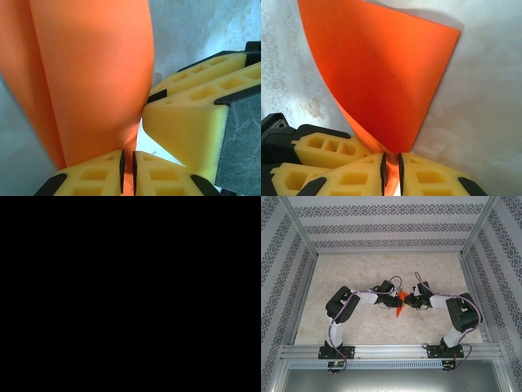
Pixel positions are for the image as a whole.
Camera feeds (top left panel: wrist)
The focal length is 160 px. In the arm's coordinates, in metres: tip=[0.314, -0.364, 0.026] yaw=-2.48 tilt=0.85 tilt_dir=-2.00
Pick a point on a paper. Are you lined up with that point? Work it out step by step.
Paper: pixel (94, 73)
Spot straight below the gripper: (129, 158)
Error right in the picture ≈ -0.027 m
Error up in the picture ≈ 0.047 m
Picture right, in the arm's axes = (cos(yaw), sin(yaw)) = (cos(-2.48), sin(-2.48)) = (-0.789, -0.614)
Picture up, in the arm's axes = (-sin(yaw), cos(yaw)) = (0.614, -0.789)
Move = error right × picture right + error up × picture up = -0.027 × (-0.789, -0.614) + 0.047 × (0.614, -0.789) = (0.050, -0.021) m
Goal = tip + move = (0.314, -0.364) + (0.050, -0.021) = (0.364, -0.385) m
Distance to move = √(0.050² + (-0.021)²) = 0.054 m
Lined up (within 0.02 m)? 0.054 ≥ 0.02, so no
